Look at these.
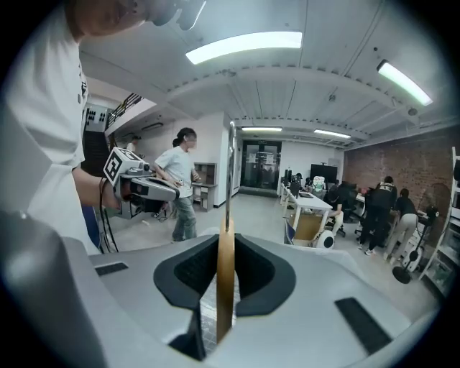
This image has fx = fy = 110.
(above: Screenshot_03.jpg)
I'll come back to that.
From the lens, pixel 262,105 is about 2.37 meters away.
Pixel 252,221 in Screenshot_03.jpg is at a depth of 2.53 meters.
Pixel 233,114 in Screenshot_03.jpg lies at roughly 3.07 meters from the camera.
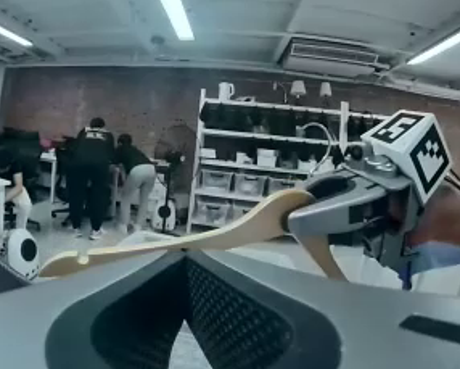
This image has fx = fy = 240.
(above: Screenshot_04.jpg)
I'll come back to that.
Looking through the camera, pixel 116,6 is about 2.03 meters away.
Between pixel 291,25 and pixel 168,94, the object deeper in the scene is pixel 168,94.
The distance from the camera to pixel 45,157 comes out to 3.42 meters.
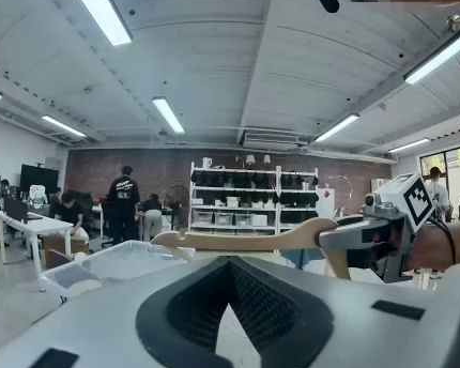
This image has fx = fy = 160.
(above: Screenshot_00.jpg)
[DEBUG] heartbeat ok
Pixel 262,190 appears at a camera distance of 3.55 meters.
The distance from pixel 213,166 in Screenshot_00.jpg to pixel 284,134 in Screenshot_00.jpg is 1.89 meters.
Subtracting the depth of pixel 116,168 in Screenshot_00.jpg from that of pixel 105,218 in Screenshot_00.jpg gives -1.16 meters.
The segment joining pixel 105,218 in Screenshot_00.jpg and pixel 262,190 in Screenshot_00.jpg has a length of 3.49 meters.
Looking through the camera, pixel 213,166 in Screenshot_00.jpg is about 4.07 meters away.
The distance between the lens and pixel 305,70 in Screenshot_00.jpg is 1.76 meters.
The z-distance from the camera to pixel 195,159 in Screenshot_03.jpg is 3.22 meters.
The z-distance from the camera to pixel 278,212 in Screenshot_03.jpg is 3.09 meters.
